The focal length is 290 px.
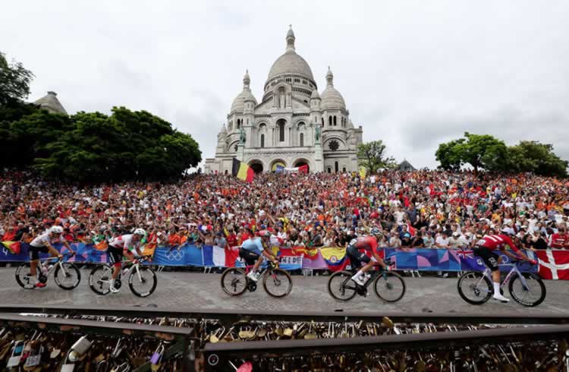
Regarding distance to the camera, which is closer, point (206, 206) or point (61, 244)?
point (61, 244)

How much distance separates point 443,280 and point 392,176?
1668 cm

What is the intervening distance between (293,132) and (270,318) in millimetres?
59572

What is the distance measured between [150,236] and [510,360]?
1268 cm

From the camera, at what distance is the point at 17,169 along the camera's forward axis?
109ft

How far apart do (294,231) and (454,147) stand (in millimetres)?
42107

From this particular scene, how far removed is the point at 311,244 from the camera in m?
11.8

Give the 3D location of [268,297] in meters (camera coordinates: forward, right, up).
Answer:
(7.55, -0.43, -2.95)

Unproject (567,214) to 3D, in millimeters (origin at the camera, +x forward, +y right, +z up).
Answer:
(14914, 14701, -1480)

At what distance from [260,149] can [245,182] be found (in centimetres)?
2667

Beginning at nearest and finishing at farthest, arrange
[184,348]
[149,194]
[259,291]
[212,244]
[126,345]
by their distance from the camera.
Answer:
[184,348], [126,345], [259,291], [212,244], [149,194]

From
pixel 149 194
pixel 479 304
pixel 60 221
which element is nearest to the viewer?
pixel 479 304

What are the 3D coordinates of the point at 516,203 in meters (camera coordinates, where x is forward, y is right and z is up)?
(15.95, 12.90, -0.95)

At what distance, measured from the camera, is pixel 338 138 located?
65375mm

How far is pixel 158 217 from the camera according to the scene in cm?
1692

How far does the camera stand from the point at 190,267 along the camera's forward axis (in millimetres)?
11828

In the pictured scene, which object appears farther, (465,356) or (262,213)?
(262,213)

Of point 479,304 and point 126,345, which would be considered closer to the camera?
point 126,345

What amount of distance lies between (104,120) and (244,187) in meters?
19.8

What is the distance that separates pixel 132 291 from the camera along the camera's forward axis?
761 cm

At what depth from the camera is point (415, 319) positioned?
253 centimetres

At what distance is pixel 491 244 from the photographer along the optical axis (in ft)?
22.7

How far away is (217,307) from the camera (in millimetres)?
6625
